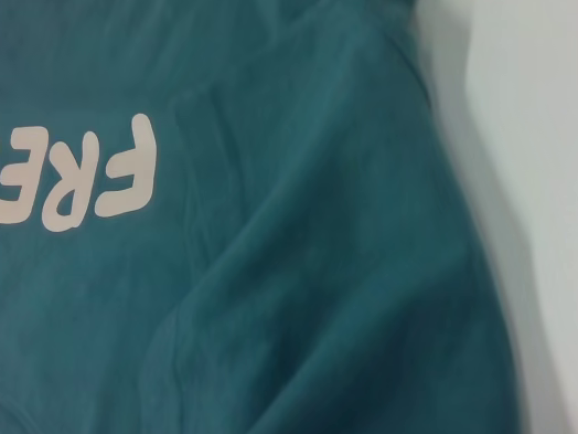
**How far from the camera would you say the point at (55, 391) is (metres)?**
about 0.297m

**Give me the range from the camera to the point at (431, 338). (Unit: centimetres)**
about 21.2cm

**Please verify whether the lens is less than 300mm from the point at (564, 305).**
yes

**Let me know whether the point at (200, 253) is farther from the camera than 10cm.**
yes

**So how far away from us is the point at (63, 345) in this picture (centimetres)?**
about 30.4cm

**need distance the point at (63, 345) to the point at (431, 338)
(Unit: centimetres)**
about 17.5cm

